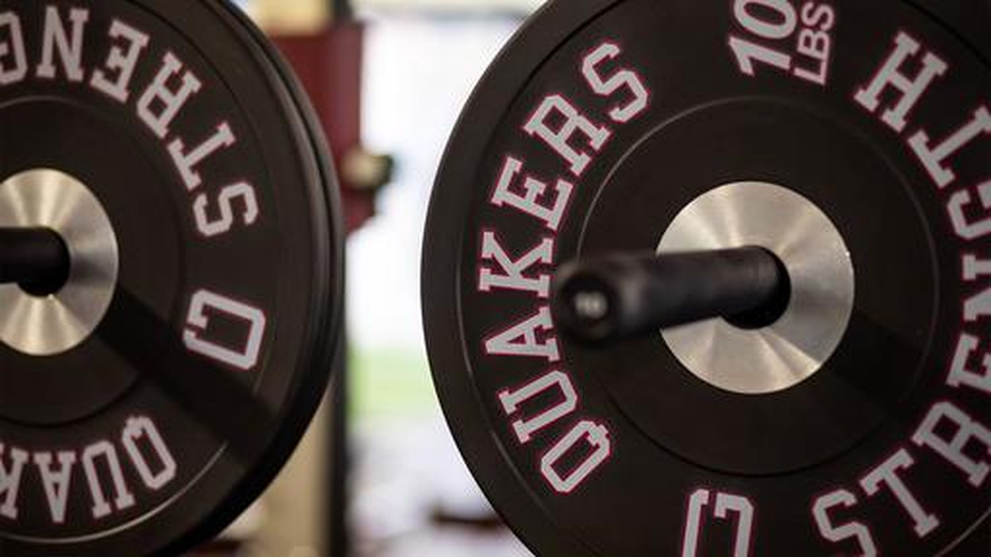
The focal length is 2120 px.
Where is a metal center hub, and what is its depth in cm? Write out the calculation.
Pixel: (808, 293)
Edges: (761, 182), (769, 391)
Size in the image = √((769 − 761)² + (391 − 182)²) = 209 px
Real size ≈ 13.2 cm
Depth = focal length × real size ÷ size in the image = 2120 × 13.2 ÷ 209 = 133.9 cm
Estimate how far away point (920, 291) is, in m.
1.292
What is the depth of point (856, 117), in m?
1.310
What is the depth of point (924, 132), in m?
1.292
